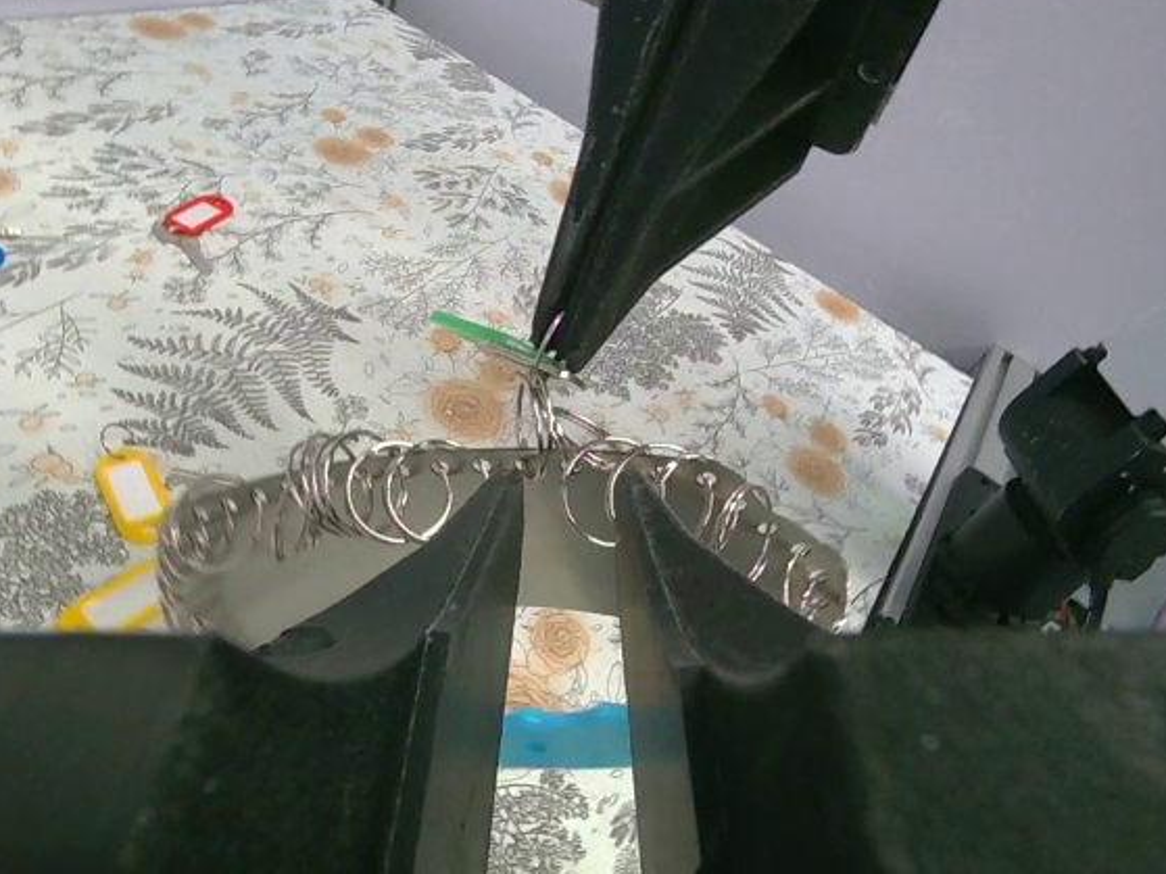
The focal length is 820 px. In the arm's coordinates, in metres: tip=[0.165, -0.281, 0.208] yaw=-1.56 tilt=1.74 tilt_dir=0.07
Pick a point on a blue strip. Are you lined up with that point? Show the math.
Blue strip: at (530, 749)
Where the gripper would land if it went straight down: (373, 873)
Gap right in the picture ≈ 0.052 m
Gap up in the picture ≈ 0.047 m
Picture right, in the arm's axes = (cos(yaw), sin(yaw)) = (cos(-1.56), sin(-1.56)) = (0.011, -1.000)
Picture up, in the arm's axes = (-sin(yaw), cos(yaw)) = (1.000, 0.011)
Move = gap right × picture right + gap up × picture up = 0.052 × (0.011, -1.000) + 0.047 × (1.000, 0.011) = (0.048, -0.051) m
Goal = tip + move = (0.165, -0.281) + (0.048, -0.051) = (0.213, -0.332) m
Length of the move = √(0.048² + (-0.051)²) = 0.070 m
Lined up (within 0.02 m)? 0.070 ≥ 0.02, so no
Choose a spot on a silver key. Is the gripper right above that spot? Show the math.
Silver key: at (165, 236)
Where the gripper would land if it went straight down: (373, 873)
Gap right in the picture ≈ -0.182 m
Gap up in the picture ≈ 0.312 m
Picture right, in the arm's axes = (cos(yaw), sin(yaw)) = (cos(-1.56), sin(-1.56)) = (0.011, -1.000)
Picture up, in the arm's axes = (-sin(yaw), cos(yaw)) = (1.000, 0.011)
Move = gap right × picture right + gap up × picture up = -0.182 × (0.011, -1.000) + 0.312 × (1.000, 0.011) = (0.310, 0.185) m
Goal = tip + move = (0.165, -0.281) + (0.310, 0.185) = (0.475, -0.096) m
Length of the move = √(0.310² + 0.185²) = 0.361 m
Lined up (within 0.02 m)? 0.361 ≥ 0.02, so no
